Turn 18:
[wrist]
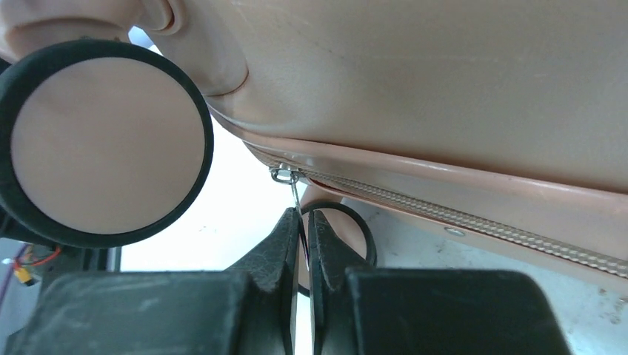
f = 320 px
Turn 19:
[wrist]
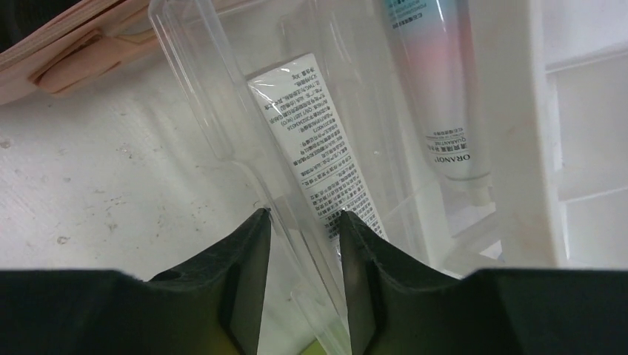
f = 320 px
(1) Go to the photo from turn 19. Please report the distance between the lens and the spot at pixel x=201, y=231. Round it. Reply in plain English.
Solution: From the lens, the spot at pixel x=201, y=231 is about 29 cm away.
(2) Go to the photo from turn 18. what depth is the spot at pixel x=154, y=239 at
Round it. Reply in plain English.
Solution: From the look of it, the spot at pixel x=154, y=239 is 32 cm from the camera.
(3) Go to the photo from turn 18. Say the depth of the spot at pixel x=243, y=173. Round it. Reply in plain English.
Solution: Seen from the camera, the spot at pixel x=243, y=173 lies at a depth of 30 cm.
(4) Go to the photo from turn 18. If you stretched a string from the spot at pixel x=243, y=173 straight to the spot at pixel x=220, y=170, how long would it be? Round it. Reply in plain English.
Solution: Between the spot at pixel x=243, y=173 and the spot at pixel x=220, y=170, the distance is 3 cm.
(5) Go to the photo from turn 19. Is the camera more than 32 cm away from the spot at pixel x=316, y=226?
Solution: Nope.
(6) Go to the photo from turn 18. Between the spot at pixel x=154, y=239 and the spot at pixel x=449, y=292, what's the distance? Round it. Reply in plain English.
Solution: In the real scene, the spot at pixel x=154, y=239 and the spot at pixel x=449, y=292 are separated by 34 cm, point to point.
